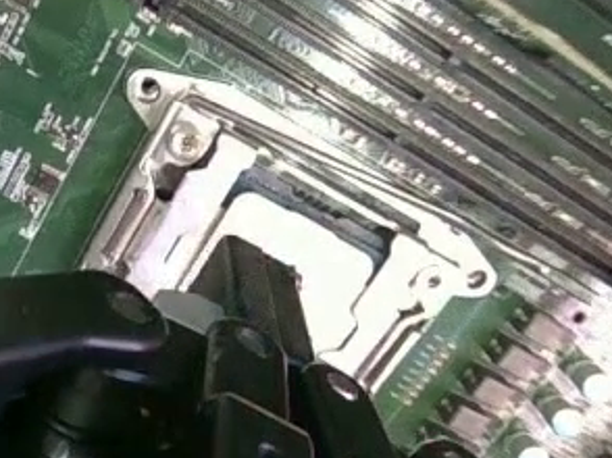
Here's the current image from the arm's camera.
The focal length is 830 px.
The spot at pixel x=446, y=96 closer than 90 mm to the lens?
no
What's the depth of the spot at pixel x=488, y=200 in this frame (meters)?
0.210 m
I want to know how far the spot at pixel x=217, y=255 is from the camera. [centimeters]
15.6 cm
